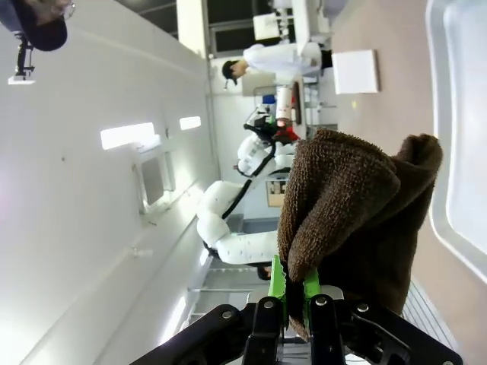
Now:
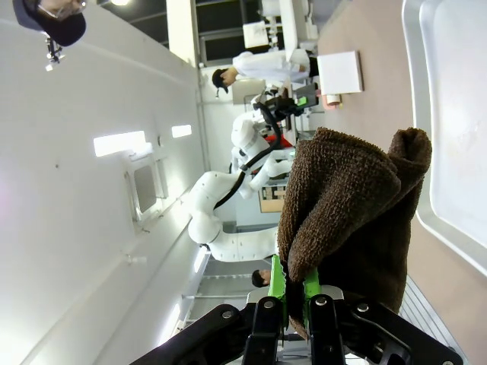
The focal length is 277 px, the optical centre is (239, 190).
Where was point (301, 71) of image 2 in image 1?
[313, 65]
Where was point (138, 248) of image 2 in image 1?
[145, 240]
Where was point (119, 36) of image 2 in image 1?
[128, 28]
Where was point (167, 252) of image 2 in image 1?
[173, 245]
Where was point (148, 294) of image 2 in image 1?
[153, 287]
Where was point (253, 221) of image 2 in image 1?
[261, 215]
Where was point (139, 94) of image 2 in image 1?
[148, 86]
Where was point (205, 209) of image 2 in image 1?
[214, 210]
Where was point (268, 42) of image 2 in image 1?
[279, 35]
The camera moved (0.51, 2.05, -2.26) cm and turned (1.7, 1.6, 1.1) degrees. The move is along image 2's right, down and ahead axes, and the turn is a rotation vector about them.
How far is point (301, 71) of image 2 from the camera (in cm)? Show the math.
Same point in image 1: (313, 65)
Lens distortion: too large to triangulate
Depth ~ 222.2 cm
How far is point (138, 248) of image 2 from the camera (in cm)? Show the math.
Same point in image 1: (145, 240)
Lens distortion: too large to triangulate
Depth ~ 291.1 cm
